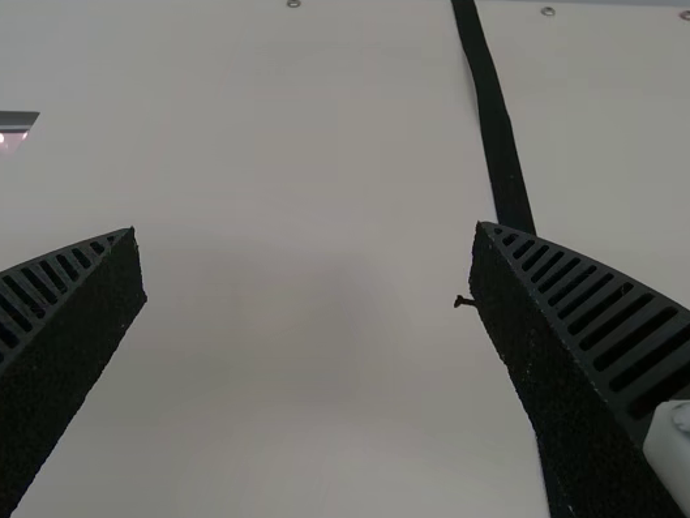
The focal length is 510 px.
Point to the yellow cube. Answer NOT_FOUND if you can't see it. NOT_FOUND
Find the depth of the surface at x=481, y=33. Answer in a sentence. The surface at x=481, y=33 sits 49.3 centimeters from the camera.
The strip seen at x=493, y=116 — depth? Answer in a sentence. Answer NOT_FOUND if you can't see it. The strip seen at x=493, y=116 appears at a camera distance of 41.9 centimeters.
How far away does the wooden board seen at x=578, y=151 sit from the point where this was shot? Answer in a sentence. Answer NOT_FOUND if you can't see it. NOT_FOUND
